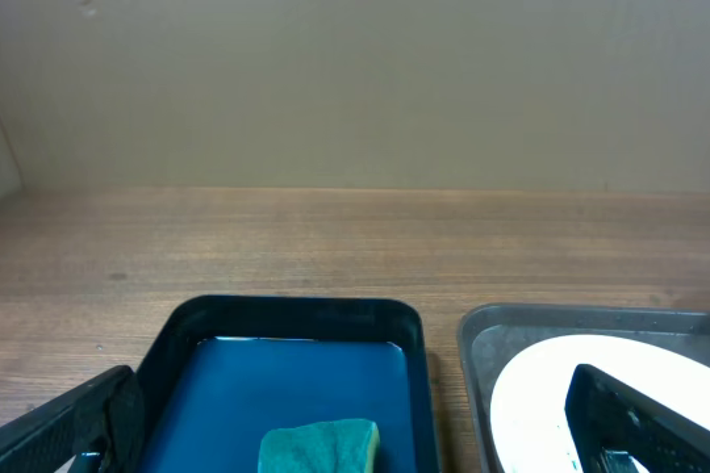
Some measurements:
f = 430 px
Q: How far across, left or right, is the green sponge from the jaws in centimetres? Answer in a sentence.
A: To be in line with the green sponge, the fingertips should slide 1.4 cm left.
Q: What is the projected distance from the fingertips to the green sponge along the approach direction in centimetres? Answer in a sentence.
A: Projected onto the approach axis, the distance from the fingertips to the green sponge comes to 8.6 cm.
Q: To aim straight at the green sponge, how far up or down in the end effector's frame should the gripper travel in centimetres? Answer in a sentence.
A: The up/down move of the end effector in its own frame that lines it up with the green sponge is 13.2 cm down.
